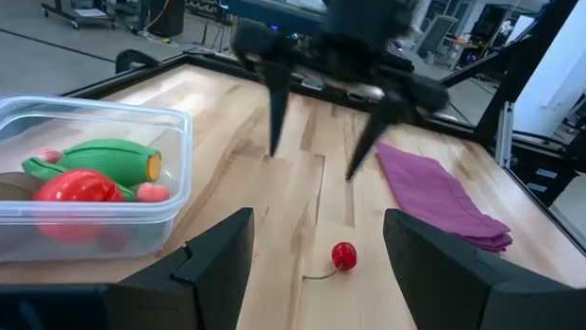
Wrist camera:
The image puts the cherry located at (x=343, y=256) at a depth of 263 mm.
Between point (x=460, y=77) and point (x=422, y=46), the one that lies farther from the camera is point (x=422, y=46).
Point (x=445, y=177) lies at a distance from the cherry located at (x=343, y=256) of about 243 mm.
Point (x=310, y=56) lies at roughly 252 mm from the camera.
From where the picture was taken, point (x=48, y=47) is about 1753 mm away.
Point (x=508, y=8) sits 3322 mm from the camera.
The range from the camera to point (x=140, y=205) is 197 mm.
